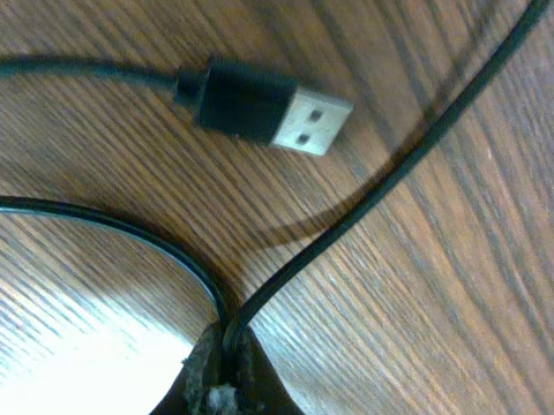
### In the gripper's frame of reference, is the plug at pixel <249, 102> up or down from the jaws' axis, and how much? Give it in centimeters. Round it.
up 6

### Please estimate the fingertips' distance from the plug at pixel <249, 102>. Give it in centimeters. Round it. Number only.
6

